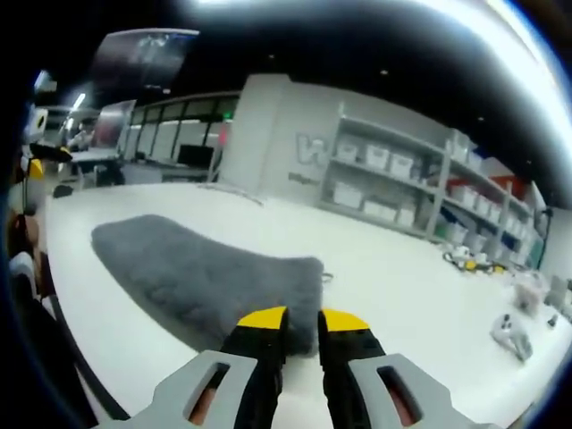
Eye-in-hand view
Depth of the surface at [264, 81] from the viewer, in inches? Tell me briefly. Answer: The depth of the surface at [264, 81] is 99 in.
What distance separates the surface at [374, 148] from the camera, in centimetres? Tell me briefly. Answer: From where the picture was taken, the surface at [374, 148] is about 197 cm away.
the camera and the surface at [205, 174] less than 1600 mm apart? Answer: nope
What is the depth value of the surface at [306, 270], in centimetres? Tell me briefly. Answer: The surface at [306, 270] appears at a camera distance of 22 cm.
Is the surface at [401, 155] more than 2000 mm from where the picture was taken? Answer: yep
